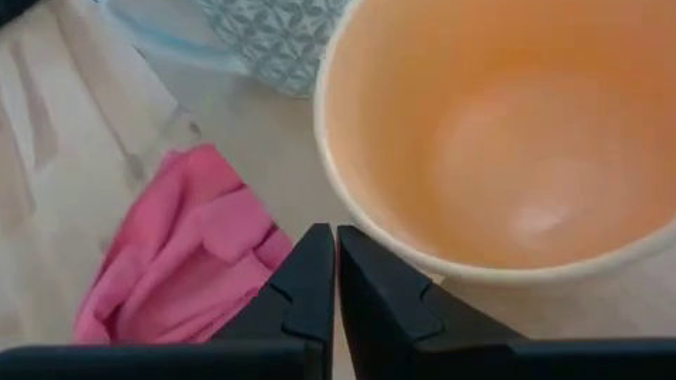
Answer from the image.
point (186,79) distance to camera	25.2 centimeters
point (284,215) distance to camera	20.2 centimeters
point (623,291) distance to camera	16.3 centimeters
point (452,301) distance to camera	7.3 centimeters
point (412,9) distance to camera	12.5 centimeters
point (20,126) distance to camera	48.9 centimeters
